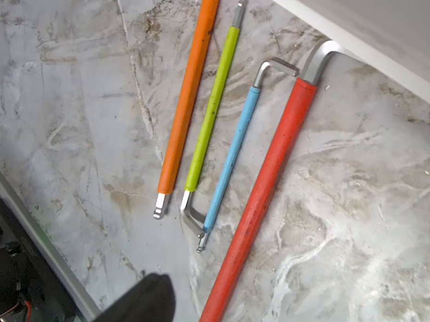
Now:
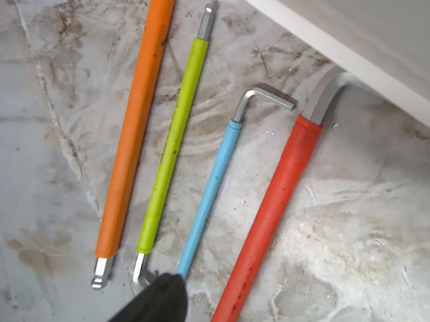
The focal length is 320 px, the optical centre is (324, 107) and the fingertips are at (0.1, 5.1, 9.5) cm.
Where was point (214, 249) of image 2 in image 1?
[237, 189]
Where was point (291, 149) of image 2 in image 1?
[291, 107]
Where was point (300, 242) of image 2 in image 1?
[299, 183]
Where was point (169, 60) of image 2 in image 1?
[213, 45]
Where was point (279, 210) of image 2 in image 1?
[281, 157]
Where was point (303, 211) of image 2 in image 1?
[302, 157]
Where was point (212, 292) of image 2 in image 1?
[234, 224]
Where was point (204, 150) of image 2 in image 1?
[234, 111]
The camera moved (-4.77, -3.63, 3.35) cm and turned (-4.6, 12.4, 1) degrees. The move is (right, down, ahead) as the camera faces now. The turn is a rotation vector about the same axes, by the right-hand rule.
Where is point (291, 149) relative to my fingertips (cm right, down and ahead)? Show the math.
Match in image 1: (291, 107)
Lens distortion: small
Corrected for the turn = (291, 107) rotated by (4.6, -12.4, -1) degrees = (218, 82)
Shift in x = 218 - 291 = -73 px
Pixels from centre = 218 - 324 = -106 px
Depth = (focal length · move right - pixels from centre · move ahead) / shift = (320 · (-4.77) - (-106) · 3.35) / (-73) = (-1526.4 - (-355.1)) / (-73) = -1171.3 / (-73) = 16.0 cm
Right of the camera = (x - centre x) · depth / focal length = (291 - 324) · 16.0 / 320 = -1.6 cm
Down from the camera = (y - centre y) · depth / focal length = (149 - 107) · 16.0 / 320 = 2.1 cm
Offset = (right, down, depth) - fingertips = (-1.6, 2.1, 16.0) - (0.1, 5.1, 9.5) = (-1.7, -3.0, 6.5) cm
Is that point where the fingertips would close? no
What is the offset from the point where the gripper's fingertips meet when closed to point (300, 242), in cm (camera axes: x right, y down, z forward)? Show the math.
Match in image 1: (299, 183)
Lens distortion: small
Corrected for the turn = (299, 183) rotated by (4.6, -12.4, -1) degrees = (229, 160)
Shift in y = 160 - 242 = -82 px
Pixels from centre = 160 - 107 = 53 px
Depth = (focal length · move down - pixels from centre · move ahead) / shift = (320 · (-3.63) - 53 · 3.35) / (-82) = (-1161.6 - 177.55) / (-82) = -1339.15 / (-82) = 16.3 cm
Right of the camera ≈ -1.3 cm
Down from the camera ≈ 6.4 cm
Offset = (right, down, depth) - fingertips = (-1.3, 6.4, 16.3) - (0.1, 5.1, 9.5) = (-1.4, 1.3, 6.8) cm
Is that point where the fingertips would close? no
